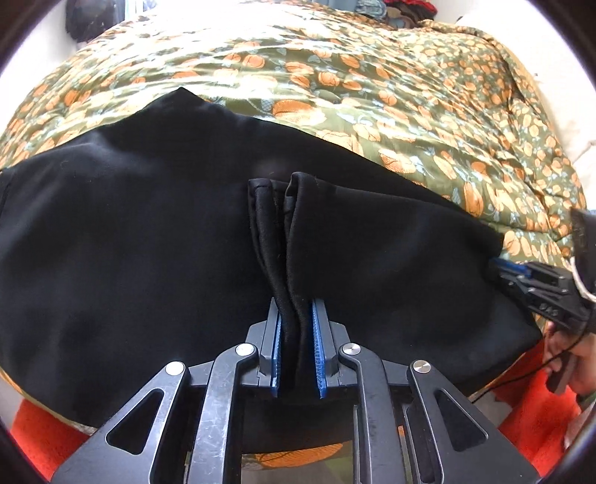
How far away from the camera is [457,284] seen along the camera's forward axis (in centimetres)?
15.3

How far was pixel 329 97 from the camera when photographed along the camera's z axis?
269mm

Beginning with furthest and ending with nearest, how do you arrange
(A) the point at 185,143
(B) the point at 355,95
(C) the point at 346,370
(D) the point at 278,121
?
(B) the point at 355,95
(D) the point at 278,121
(A) the point at 185,143
(C) the point at 346,370

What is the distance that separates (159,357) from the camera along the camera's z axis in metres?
0.093

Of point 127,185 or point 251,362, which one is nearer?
point 251,362

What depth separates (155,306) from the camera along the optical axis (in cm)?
10.3

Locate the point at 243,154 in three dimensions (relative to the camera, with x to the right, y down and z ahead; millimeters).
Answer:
(-36, -63, 146)

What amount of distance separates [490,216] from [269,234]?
0.943 feet

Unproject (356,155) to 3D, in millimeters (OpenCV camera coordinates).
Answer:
(47, -71, 165)

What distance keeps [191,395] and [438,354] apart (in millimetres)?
157

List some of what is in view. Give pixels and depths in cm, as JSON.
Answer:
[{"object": "green quilt", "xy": [409, 111], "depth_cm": 30.4}, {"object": "black pants", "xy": [130, 231], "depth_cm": 11.3}]

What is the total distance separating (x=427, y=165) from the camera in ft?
0.711

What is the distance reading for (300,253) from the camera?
122mm

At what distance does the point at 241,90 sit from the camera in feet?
0.698

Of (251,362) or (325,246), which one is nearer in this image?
(251,362)

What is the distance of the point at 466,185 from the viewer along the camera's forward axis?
226 mm

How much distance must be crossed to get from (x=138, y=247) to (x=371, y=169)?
0.561 ft

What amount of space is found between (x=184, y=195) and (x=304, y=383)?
0.128 m
